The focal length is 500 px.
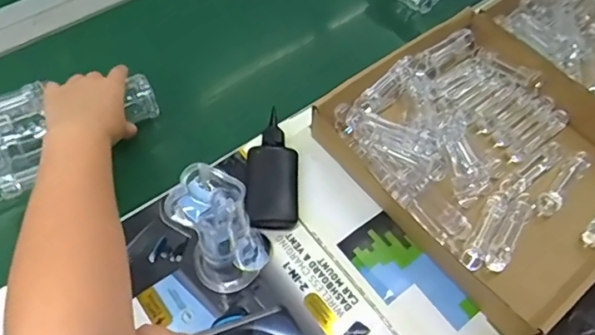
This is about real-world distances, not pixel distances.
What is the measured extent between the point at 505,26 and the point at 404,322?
0.383m

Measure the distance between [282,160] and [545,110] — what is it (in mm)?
319

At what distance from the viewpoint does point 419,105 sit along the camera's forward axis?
590 mm

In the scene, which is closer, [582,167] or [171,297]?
[171,297]

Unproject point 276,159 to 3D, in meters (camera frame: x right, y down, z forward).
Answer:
(-0.023, -0.009, 0.544)

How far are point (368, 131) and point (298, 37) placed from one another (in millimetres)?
680

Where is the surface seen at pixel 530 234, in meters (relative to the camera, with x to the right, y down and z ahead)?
(0.241, 0.069, 0.518)

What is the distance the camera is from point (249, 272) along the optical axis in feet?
1.642

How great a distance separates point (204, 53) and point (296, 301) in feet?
2.838

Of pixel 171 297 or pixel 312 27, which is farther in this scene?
pixel 312 27

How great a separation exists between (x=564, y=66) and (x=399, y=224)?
287mm

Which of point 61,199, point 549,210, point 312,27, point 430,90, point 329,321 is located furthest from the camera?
point 312,27

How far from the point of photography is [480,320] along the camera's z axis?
1.575 ft

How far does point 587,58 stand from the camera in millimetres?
659

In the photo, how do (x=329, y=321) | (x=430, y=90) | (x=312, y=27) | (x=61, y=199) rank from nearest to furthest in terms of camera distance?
(x=61, y=199) < (x=329, y=321) < (x=430, y=90) < (x=312, y=27)

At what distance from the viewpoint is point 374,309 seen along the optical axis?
0.486 meters

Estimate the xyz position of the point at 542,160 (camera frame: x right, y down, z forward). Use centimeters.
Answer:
(28.1, -0.8, 56.9)

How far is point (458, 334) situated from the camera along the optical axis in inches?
18.62

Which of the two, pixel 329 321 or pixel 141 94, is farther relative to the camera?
pixel 141 94

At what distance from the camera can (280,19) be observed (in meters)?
1.124

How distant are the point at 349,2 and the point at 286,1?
14.7cm

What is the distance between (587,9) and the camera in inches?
25.95

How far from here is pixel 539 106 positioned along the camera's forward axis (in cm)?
59.1
